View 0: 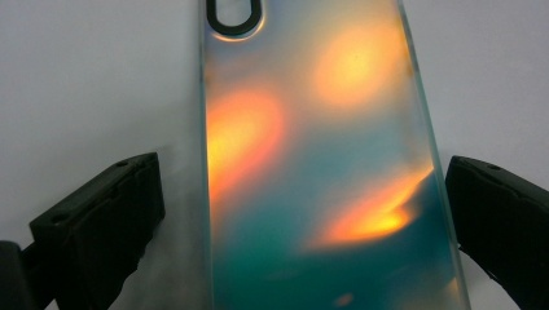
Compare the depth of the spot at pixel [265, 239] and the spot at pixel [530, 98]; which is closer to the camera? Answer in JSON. {"answer": "spot at pixel [265, 239]"}
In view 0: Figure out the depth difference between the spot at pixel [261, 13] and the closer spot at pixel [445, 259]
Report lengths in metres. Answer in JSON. {"answer_m": 0.029}
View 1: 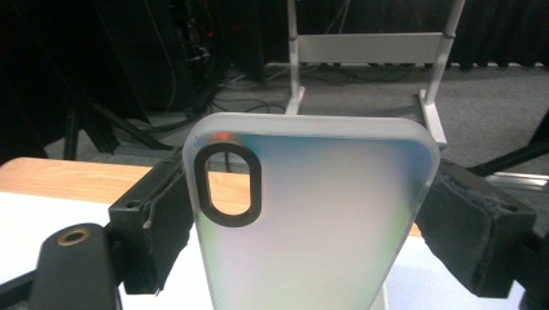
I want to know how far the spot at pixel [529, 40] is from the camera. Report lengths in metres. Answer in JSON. {"answer_m": 1.656}
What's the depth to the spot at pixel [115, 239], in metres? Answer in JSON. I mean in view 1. {"answer_m": 0.066}
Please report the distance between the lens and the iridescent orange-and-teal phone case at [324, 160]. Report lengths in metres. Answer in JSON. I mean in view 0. {"answer_m": 0.086}
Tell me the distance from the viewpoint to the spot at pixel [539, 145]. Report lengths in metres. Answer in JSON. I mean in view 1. {"answer_m": 0.978}
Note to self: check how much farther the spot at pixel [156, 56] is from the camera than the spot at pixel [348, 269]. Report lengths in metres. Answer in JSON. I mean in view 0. {"answer_m": 0.029}
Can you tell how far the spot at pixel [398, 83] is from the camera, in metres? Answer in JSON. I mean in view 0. {"answer_m": 0.090}
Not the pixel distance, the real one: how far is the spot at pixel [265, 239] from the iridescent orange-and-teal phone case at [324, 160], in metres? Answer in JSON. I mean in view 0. {"answer_m": 0.029}
